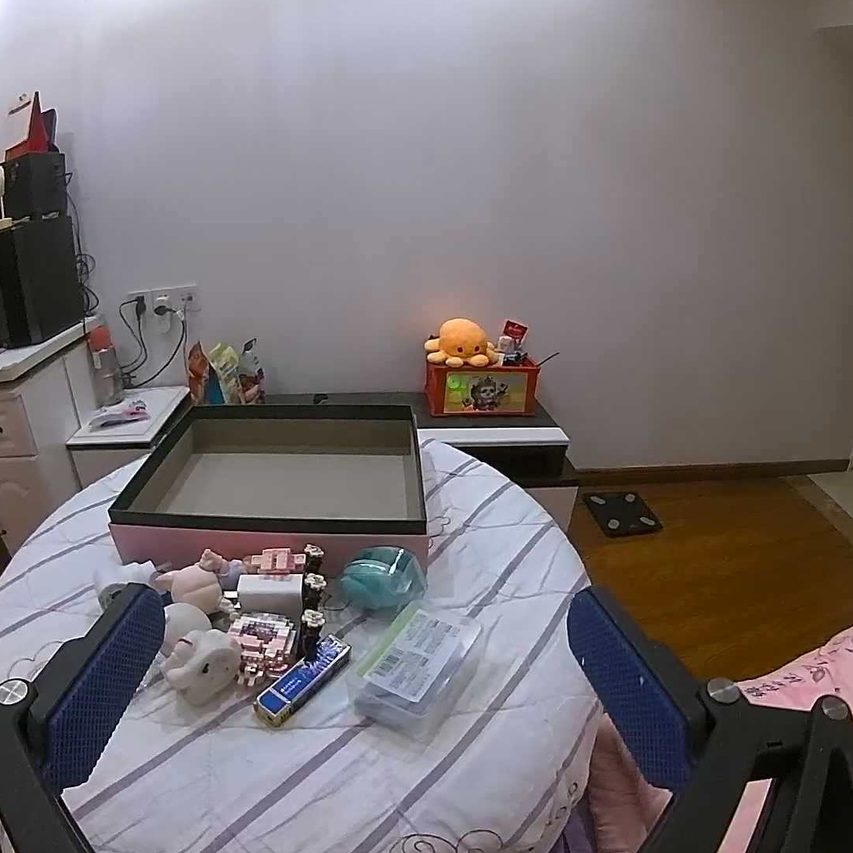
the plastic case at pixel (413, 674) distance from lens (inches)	10.7
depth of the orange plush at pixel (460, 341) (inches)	51.8
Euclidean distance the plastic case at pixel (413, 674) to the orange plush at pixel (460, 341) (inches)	45.8
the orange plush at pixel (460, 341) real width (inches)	7.4
